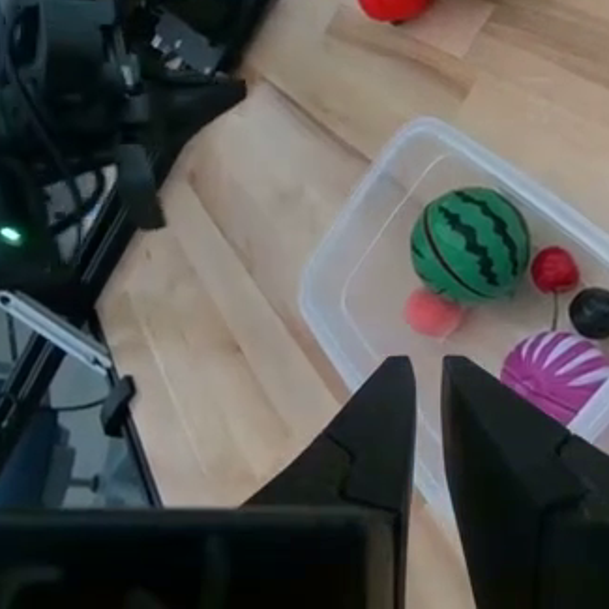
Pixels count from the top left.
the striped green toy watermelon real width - 5.8 centimeters.
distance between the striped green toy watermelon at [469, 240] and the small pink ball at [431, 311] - 6.0 centimeters.
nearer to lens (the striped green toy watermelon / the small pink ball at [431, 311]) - The striped green toy watermelon.
